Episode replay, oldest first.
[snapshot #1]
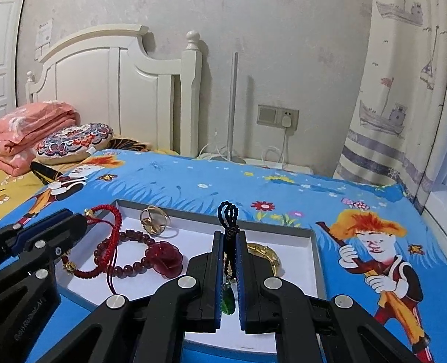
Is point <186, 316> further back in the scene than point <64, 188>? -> No
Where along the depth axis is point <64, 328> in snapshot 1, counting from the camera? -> Approx. 5.9 inches
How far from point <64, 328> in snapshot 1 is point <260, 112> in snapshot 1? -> Approx. 37.4 inches
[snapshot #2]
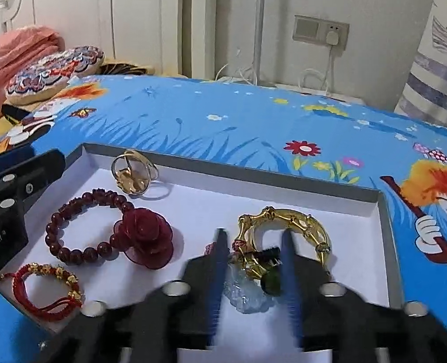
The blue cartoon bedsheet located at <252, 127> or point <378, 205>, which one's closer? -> Point <378, 205>
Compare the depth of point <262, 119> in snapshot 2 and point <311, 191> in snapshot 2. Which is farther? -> Point <262, 119> in snapshot 2
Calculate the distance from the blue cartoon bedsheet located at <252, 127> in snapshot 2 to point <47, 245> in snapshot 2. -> Approx. 10.5 inches
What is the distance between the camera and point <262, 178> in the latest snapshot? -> Approx. 8.6 inches
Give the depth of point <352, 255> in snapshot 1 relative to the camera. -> Approx. 10.6 inches
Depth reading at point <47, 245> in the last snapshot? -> Approx. 7.6 inches
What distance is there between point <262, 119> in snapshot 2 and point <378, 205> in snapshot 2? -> Approx. 7.9 inches
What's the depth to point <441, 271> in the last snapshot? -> Approx. 6.4 inches
